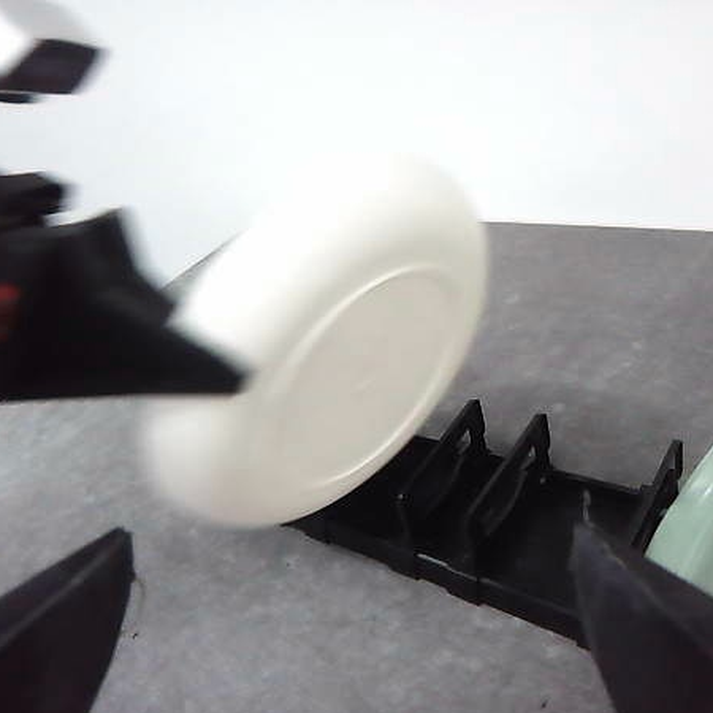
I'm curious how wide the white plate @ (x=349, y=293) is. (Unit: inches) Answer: 8 inches
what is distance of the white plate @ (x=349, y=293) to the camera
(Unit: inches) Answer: 12 inches
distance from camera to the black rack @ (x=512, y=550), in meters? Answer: 0.48 meters
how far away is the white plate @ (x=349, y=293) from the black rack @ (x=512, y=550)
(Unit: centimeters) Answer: 26 centimeters
